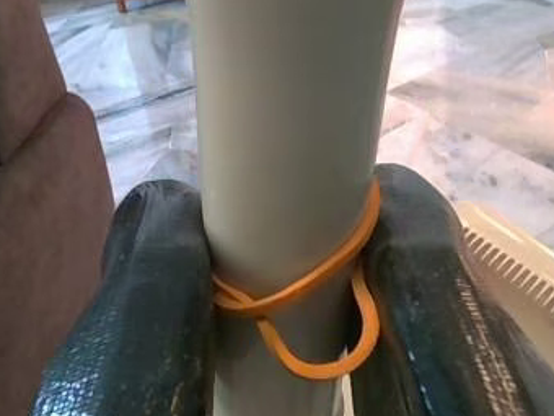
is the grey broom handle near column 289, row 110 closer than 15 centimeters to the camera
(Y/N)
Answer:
Y
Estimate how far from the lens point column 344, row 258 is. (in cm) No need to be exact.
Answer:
~8 centimeters
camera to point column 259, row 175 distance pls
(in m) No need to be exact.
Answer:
~0.07 meters
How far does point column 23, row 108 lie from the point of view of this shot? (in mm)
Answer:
~872 millimeters
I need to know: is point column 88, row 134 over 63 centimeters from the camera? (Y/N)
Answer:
Y
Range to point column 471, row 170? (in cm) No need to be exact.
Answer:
~149 centimeters
